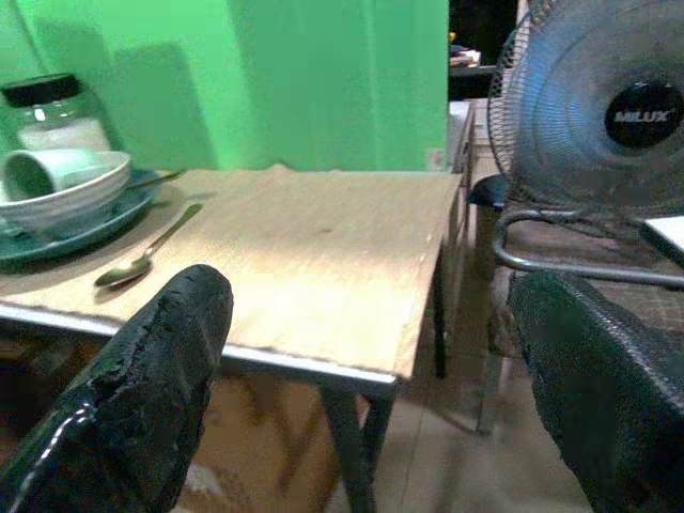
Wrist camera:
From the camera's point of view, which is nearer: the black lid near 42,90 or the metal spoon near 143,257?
the metal spoon
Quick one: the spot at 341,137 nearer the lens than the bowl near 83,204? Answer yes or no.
no
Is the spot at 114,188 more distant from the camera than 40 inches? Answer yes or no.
no
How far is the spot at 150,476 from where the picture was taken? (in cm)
approximately 6.4 centimeters
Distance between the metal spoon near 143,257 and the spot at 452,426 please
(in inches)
approximately 28.7 inches
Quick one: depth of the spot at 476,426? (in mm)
approximately 883 millimeters
